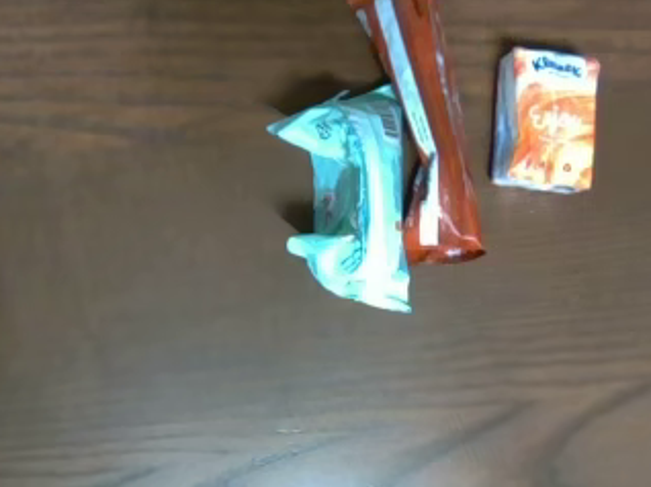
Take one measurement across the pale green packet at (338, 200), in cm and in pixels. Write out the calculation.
Physical span: about 10.0 cm
Edges: (334, 99), (343, 295)
Span in the image = sqrt((343 - 334)^2 + (295 - 99)^2) = 196 px
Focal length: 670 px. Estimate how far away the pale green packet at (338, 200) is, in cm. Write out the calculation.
Distance = focal length * physical span / span in the image = 670 * 10.0 / 196 = 34.2 cm
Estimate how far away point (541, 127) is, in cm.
36.1
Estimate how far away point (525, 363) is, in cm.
39.3
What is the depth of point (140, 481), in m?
0.37
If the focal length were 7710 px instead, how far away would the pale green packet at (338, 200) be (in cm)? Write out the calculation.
Distance = focal length * physical span / span in the image = 7710 * 10.0 / 196 = 393.4 cm
